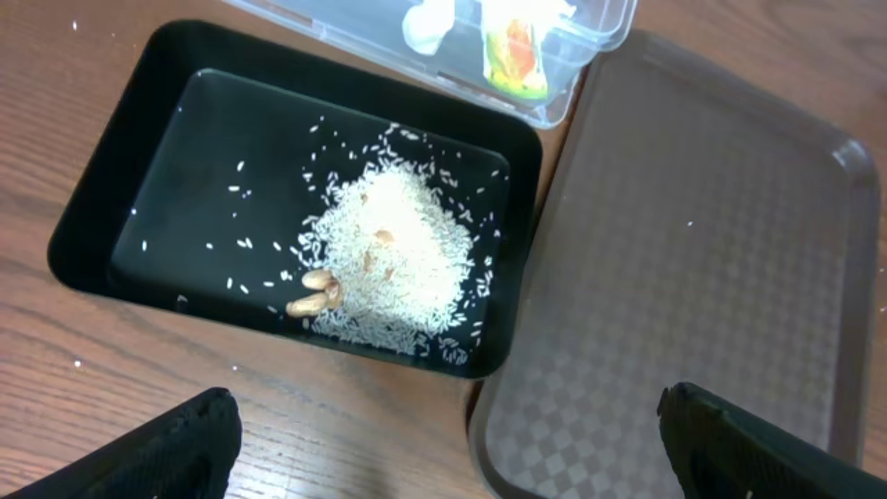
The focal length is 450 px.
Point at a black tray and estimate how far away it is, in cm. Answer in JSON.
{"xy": [229, 96], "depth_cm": 32.6}
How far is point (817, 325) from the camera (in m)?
0.380
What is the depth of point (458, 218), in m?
0.337
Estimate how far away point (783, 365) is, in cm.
36.4
